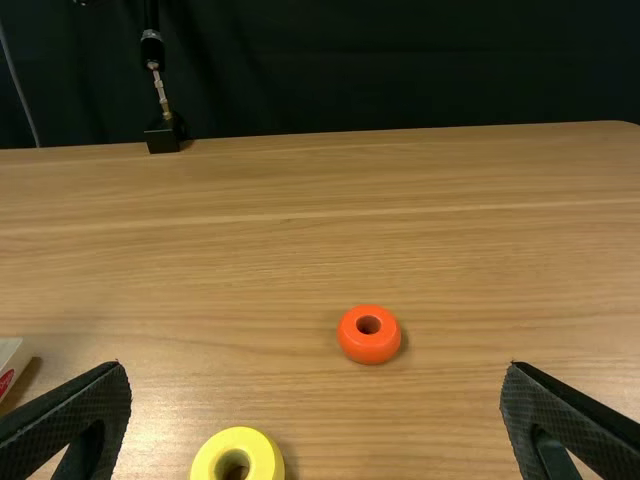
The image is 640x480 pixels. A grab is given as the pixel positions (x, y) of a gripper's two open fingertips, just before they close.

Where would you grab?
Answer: [[323, 338], [414, 346]]

